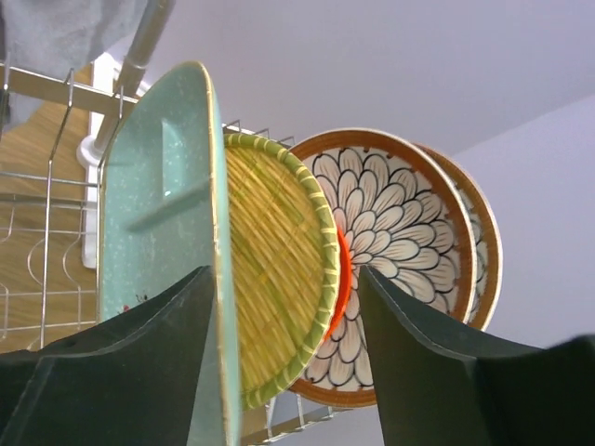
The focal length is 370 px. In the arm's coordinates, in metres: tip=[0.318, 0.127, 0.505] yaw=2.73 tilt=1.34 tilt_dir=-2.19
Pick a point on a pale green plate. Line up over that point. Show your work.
Pale green plate: pixel (158, 232)
Going straight down, the gripper lands at: (239, 287)
Gap right in the picture ≈ -0.017 m
Gap up in the picture ≈ 0.045 m
Picture right, in the arm's axes = (cos(yaw), sin(yaw)) = (cos(2.73), sin(2.73)) = (-0.916, 0.400)
Picture up, in the arm's axes = (-sin(yaw), cos(yaw)) = (-0.400, -0.916)
Move = gap right × picture right + gap up × picture up = -0.017 × (-0.916, 0.400) + 0.045 × (-0.400, -0.916) = (-0.002, -0.048) m
Goal = tip + move = (0.318, 0.127) + (-0.002, -0.048) = (0.316, 0.079) m
Length of the move = √((-0.002)² + (-0.048)²) = 0.048 m
Lined up before moving (within 0.02 m)? 0.048 ≥ 0.02, so no
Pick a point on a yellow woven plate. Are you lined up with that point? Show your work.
Yellow woven plate: pixel (274, 279)
Going straight down, the gripper lands at: (239, 287)
Gap right in the picture ≈ 0.043 m
Gap up in the picture ≈ 0.017 m
Picture right, in the arm's axes = (cos(yaw), sin(yaw)) = (cos(2.73), sin(2.73)) = (-0.916, 0.400)
Picture up, in the arm's axes = (-sin(yaw), cos(yaw)) = (-0.400, -0.916)
Move = gap right × picture right + gap up × picture up = 0.043 × (-0.916, 0.400) + 0.017 × (-0.400, -0.916) = (-0.046, 0.002) m
Goal = tip + move = (0.318, 0.127) + (-0.046, 0.002) = (0.272, 0.129) m
Length of the move = √((-0.046)² + 0.002²) = 0.046 m
Lined up (within 0.02 m)? 0.046 ≥ 0.02, so no
